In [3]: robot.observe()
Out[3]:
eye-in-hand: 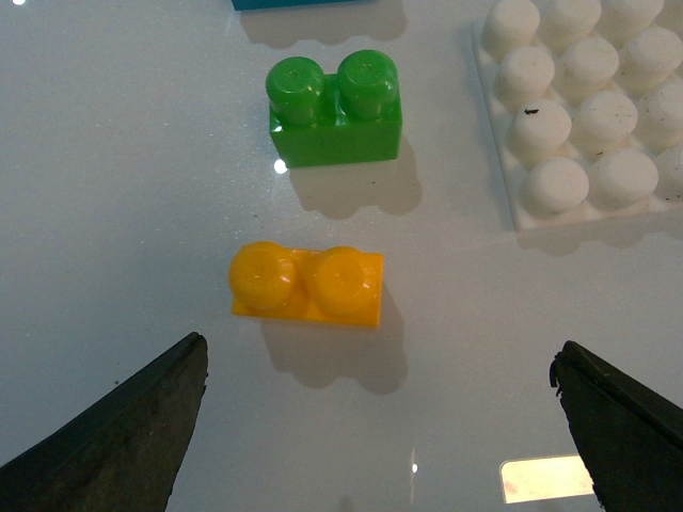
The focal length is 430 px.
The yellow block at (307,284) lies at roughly 0.176 meters from the camera.
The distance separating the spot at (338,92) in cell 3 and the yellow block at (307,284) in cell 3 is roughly 0.090 meters.
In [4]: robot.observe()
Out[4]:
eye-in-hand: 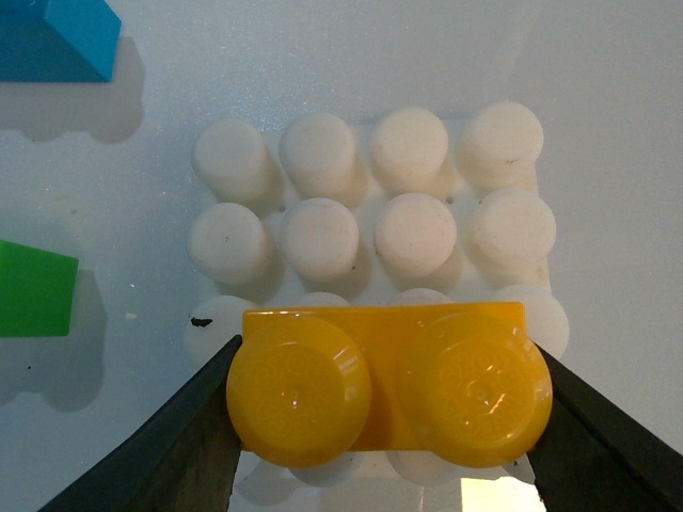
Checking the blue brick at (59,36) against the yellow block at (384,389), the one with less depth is the yellow block.
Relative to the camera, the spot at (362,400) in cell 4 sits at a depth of 0.074 meters.
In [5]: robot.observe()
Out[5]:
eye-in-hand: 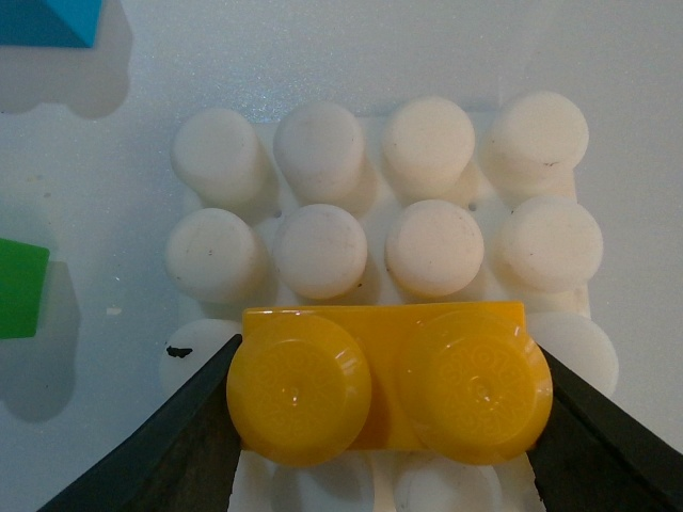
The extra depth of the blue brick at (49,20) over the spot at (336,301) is 0.025 meters.
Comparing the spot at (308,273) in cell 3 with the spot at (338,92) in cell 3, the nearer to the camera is the spot at (308,273) in cell 3.
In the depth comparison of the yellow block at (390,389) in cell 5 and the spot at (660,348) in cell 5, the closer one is the yellow block at (390,389) in cell 5.
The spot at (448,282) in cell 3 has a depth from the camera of 0.218 meters.
